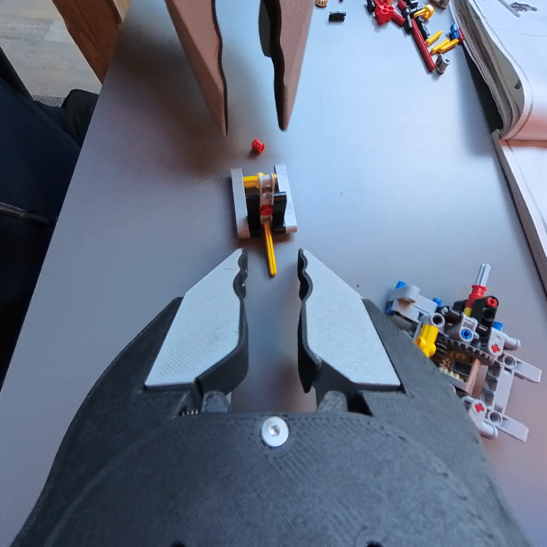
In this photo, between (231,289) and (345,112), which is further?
(345,112)

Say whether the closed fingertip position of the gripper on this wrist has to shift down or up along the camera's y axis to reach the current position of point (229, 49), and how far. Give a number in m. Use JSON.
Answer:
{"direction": "up", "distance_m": 0.188}

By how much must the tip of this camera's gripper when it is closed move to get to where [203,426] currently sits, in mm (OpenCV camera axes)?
(-15, 47, -102)

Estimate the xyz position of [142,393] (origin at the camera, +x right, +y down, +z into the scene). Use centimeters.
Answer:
(-3.5, 3.2, 6.0)

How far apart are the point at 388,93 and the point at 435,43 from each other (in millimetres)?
88

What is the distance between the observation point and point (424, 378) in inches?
2.55

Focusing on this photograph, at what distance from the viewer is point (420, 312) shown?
13.6 centimetres

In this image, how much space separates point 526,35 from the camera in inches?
8.30

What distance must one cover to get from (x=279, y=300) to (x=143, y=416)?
103mm

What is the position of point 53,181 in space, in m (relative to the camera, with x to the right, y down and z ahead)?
(-0.207, -0.087, 0.216)

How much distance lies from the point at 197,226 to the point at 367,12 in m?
0.282

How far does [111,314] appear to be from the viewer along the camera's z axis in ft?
0.468

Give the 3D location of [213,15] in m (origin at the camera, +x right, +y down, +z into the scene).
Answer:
(-0.031, -0.134, 0.119)

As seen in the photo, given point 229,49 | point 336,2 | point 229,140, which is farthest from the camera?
point 336,2

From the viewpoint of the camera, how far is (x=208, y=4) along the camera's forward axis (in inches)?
4.52

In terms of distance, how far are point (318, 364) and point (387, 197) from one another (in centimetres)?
15.7

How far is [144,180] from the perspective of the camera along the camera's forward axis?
0.169m

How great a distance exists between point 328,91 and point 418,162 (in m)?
0.099

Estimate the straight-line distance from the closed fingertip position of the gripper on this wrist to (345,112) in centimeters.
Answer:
14.4

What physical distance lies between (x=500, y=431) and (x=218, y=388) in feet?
0.582

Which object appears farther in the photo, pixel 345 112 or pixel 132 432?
pixel 345 112

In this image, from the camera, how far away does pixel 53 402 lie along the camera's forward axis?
0.128 metres

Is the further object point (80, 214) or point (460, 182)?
point (460, 182)

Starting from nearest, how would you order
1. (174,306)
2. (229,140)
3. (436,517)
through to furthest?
(436,517) → (174,306) → (229,140)

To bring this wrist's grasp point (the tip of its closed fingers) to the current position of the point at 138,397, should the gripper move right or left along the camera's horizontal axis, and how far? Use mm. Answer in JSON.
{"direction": "left", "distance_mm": 35}

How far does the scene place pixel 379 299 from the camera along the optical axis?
6.10 inches

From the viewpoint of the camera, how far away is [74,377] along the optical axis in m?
0.132
